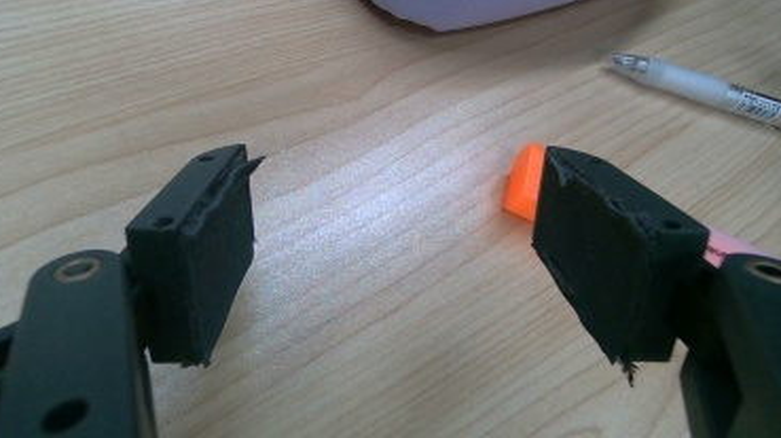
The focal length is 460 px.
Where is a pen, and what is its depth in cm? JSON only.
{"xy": [650, 73], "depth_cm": 19.6}
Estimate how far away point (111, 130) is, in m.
0.132
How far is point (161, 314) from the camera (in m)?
0.071
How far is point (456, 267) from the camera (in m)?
0.137
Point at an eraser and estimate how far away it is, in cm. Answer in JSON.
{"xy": [523, 187], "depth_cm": 13.9}
